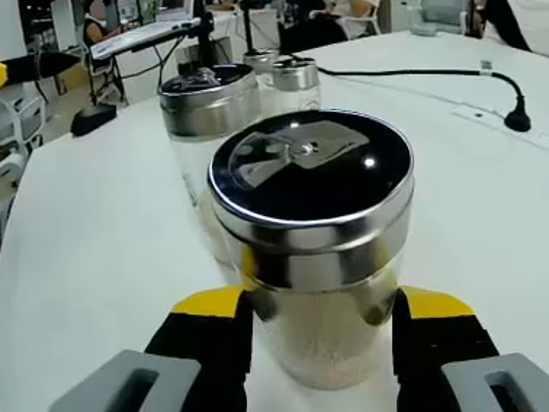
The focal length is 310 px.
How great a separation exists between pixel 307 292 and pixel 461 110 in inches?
14.67

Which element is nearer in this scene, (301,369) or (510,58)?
(301,369)

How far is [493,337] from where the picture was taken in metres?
0.128

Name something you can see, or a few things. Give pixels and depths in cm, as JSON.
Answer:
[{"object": "seasoning bottle", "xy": [314, 241], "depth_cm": 6.3}]

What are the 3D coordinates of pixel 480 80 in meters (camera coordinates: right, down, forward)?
(0.350, -0.206, 0.406)

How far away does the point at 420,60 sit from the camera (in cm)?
52.7

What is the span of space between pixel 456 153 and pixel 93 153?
46.5cm

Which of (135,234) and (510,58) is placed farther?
(510,58)

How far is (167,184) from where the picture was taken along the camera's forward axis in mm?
298

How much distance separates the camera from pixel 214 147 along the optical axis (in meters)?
0.145

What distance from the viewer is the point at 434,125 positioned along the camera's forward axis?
310 millimetres

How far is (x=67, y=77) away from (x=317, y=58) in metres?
4.934

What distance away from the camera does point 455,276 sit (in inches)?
6.52

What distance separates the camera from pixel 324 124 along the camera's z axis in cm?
8.8

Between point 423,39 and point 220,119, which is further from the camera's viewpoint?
point 423,39

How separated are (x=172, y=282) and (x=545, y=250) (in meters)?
0.265

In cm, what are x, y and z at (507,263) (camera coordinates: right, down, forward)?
(15.1, 4.6, 15.9)

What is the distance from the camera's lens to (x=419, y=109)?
346mm
